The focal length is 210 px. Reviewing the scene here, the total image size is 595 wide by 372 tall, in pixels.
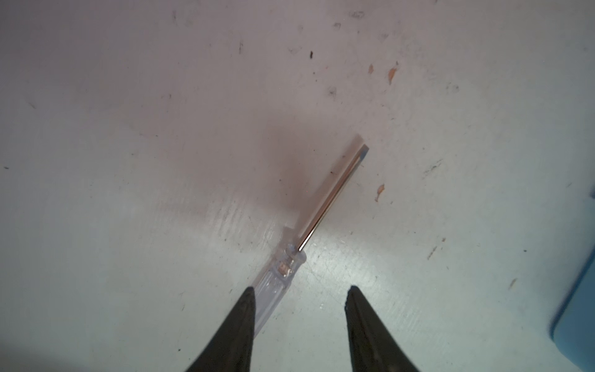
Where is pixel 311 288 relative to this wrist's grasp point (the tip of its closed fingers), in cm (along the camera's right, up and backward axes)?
(0.9, -1.6, -4.7)

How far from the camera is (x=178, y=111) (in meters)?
0.12

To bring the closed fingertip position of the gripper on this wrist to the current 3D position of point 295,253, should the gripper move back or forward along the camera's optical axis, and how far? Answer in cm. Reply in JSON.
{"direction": "forward", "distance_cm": 4.1}

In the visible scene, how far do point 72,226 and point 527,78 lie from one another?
11.11 inches

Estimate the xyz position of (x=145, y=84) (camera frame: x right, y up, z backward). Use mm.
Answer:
(-83, 49, -112)

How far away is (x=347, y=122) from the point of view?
12.1 centimetres

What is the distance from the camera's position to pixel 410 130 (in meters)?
0.12

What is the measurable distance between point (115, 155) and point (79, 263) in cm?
6.9

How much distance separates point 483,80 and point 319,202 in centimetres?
11.7

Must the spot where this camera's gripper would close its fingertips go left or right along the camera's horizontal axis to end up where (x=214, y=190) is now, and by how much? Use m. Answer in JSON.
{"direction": "left", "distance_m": 0.050}

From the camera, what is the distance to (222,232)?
0.426ft

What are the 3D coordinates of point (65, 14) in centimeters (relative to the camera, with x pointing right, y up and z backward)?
(-11.7, 7.9, -10.4)

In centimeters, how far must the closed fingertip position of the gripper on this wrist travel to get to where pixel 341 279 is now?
5.6

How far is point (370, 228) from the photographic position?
0.443ft

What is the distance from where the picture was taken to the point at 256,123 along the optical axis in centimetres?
11.9

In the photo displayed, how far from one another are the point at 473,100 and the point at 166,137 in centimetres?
18.0

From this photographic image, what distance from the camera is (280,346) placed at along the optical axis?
0.15 meters

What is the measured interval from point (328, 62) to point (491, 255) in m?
0.16

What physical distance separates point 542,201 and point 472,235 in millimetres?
51

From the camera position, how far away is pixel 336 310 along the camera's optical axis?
145 mm

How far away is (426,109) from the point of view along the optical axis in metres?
0.12

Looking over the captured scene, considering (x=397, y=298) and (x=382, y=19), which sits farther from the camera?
(x=397, y=298)

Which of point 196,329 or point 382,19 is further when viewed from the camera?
point 196,329

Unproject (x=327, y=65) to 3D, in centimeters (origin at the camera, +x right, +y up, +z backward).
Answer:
(1.5, 6.1, -11.5)

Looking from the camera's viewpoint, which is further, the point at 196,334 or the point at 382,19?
the point at 196,334
